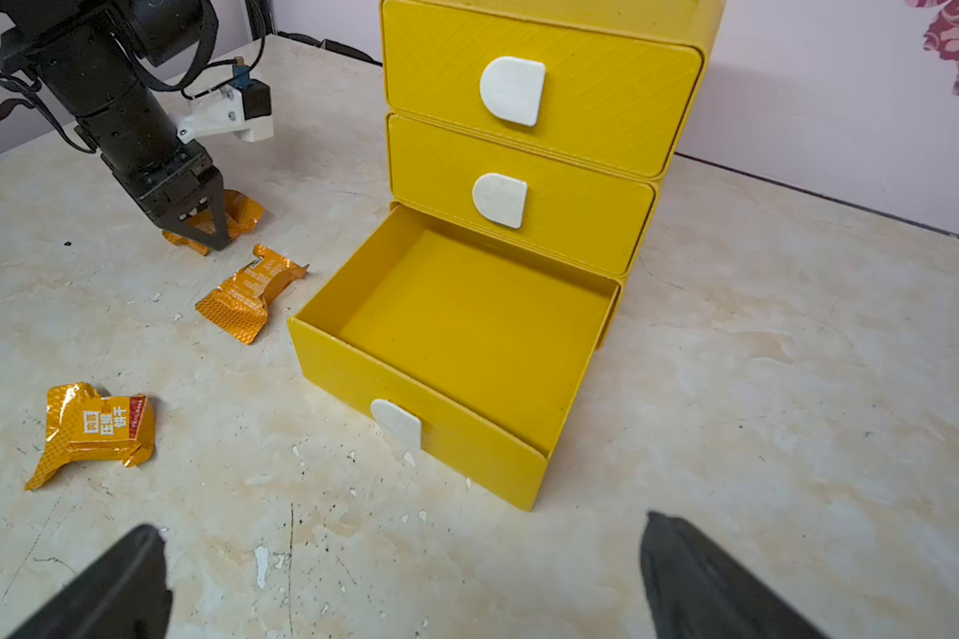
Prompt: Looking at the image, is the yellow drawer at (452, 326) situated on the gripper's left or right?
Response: right

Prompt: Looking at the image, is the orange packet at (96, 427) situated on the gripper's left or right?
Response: left

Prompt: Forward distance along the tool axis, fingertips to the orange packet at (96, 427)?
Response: ~7.4 in

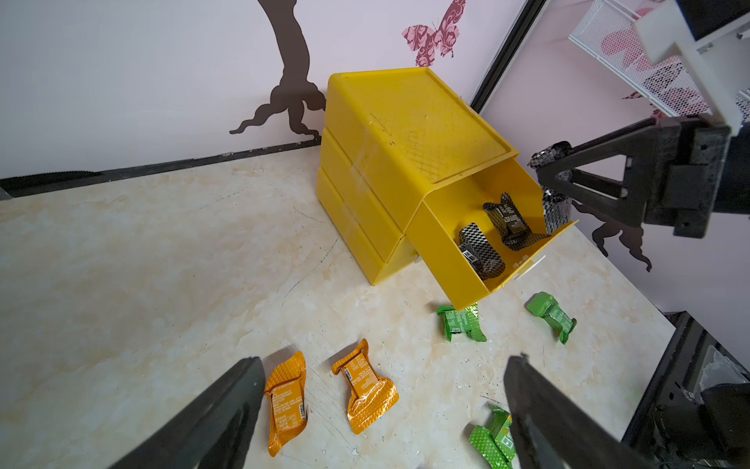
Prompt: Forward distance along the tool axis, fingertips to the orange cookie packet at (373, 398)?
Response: ~5.8 in

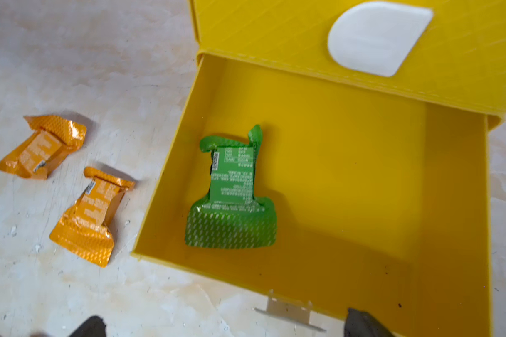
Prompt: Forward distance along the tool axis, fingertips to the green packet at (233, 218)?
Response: ~4.0 in

